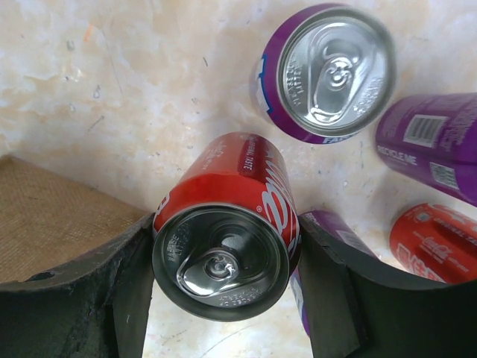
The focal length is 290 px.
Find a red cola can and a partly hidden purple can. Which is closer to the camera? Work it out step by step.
Red cola can: at (226, 253), depth ~ 11.0 cm
Partly hidden purple can: at (329, 220), depth ~ 23.6 cm
Comparison: 11.0 < 23.6
Closer to the camera: red cola can
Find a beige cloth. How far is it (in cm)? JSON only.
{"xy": [55, 219], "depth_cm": 22.2}
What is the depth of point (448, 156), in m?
0.158
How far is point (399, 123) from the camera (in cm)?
20.9
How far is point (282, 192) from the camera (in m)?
0.128
